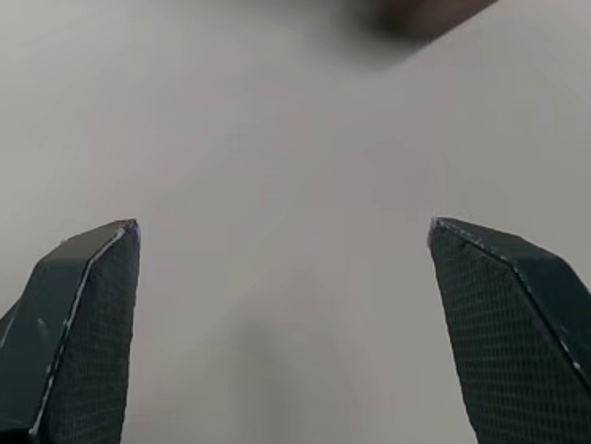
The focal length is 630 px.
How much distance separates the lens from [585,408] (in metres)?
0.066

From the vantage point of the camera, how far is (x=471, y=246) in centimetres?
9.2

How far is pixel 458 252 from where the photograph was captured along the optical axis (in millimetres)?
98

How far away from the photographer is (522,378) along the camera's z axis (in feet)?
0.254

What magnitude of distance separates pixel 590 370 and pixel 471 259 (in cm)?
2.7

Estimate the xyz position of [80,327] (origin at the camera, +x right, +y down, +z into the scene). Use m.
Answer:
(-0.024, 0.012, 0.069)

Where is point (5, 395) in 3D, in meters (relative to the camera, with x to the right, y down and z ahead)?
(-0.029, 0.017, 0.060)

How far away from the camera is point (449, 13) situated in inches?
8.67

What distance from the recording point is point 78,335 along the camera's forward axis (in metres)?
0.069

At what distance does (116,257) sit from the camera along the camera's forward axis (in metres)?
0.086

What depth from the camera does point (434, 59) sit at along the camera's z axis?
0.221 metres

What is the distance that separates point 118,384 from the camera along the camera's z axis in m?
0.083

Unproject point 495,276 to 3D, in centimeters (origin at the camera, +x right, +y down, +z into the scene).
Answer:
(2.5, 0.7, 8.4)
